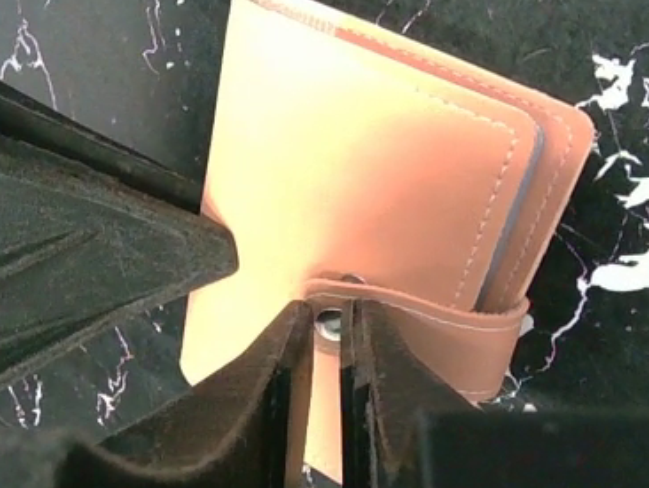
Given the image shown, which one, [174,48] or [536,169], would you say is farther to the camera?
[174,48]

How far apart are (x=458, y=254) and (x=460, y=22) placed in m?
0.05

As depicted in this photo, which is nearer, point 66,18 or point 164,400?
point 66,18

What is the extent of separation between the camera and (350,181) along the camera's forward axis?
0.14m

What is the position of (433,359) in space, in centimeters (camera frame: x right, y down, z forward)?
(2.3, 2.4, 14.6)

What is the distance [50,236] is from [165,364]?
0.09 metres

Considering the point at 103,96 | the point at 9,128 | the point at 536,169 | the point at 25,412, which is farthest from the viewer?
the point at 25,412

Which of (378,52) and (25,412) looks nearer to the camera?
(378,52)

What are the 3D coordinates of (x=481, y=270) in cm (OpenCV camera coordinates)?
(3.1, 0.5, 13.7)

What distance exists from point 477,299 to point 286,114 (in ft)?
0.18

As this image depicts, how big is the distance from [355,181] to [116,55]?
87 millimetres

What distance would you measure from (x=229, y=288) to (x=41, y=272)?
0.04 metres

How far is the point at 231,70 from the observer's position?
0.15m

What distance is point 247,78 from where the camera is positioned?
14.8cm

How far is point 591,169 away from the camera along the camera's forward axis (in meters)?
0.13

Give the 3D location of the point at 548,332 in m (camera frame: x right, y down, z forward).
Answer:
(0.049, 0.019, 0.150)

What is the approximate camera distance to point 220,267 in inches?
6.58

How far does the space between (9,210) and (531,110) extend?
103 mm

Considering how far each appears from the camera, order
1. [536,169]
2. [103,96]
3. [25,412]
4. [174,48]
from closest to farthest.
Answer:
[536,169], [174,48], [103,96], [25,412]

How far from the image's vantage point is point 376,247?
0.476ft

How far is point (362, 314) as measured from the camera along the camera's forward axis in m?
0.13

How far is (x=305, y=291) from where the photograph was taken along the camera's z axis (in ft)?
0.52

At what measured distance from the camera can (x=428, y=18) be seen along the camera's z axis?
0.14 m
